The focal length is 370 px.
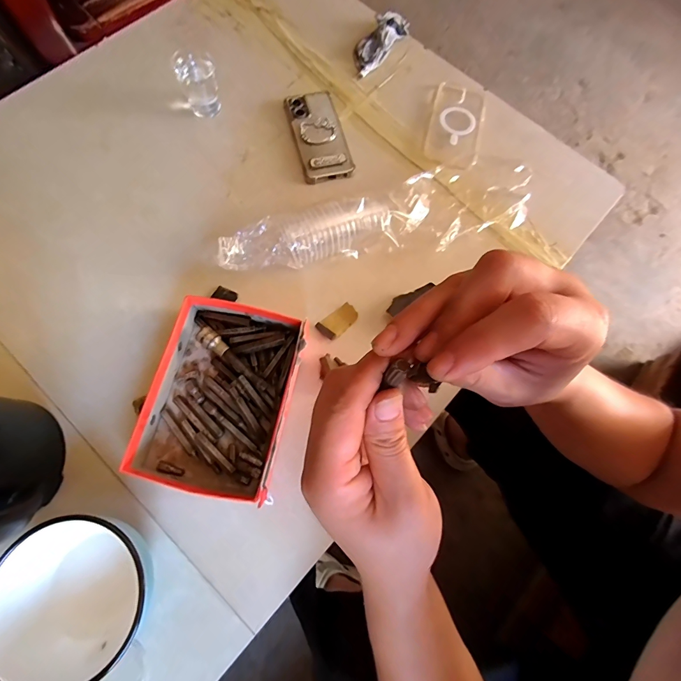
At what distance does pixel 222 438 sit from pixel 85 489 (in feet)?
0.519

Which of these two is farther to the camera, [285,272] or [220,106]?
[220,106]

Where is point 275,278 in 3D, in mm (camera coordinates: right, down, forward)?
(-87, -83, 497)

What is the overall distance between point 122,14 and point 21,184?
62.9 centimetres

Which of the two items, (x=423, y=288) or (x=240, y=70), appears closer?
(x=423, y=288)

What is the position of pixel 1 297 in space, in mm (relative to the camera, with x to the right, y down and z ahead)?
(-431, -55, 473)

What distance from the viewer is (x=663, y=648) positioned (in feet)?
0.824

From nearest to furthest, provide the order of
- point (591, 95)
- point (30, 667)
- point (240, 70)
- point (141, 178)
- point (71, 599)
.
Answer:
point (30, 667) → point (71, 599) → point (141, 178) → point (240, 70) → point (591, 95)

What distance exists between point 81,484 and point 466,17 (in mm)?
1677

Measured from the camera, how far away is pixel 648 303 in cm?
100.6

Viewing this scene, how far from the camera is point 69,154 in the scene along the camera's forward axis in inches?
21.87

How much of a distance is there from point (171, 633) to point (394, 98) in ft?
2.561

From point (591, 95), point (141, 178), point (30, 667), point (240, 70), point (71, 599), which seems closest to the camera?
point (30, 667)

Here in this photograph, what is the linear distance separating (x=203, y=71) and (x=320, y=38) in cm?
23.0

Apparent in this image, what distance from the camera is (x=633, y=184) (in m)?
1.106

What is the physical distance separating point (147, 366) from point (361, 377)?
0.386 m

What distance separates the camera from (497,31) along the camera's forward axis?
4.279ft

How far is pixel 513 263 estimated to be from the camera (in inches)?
6.06

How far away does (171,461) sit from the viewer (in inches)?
16.73

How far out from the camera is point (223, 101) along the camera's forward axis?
59.8 cm

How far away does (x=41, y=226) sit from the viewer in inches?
20.11

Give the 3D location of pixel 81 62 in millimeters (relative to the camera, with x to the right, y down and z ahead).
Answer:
(-417, -448, 599)
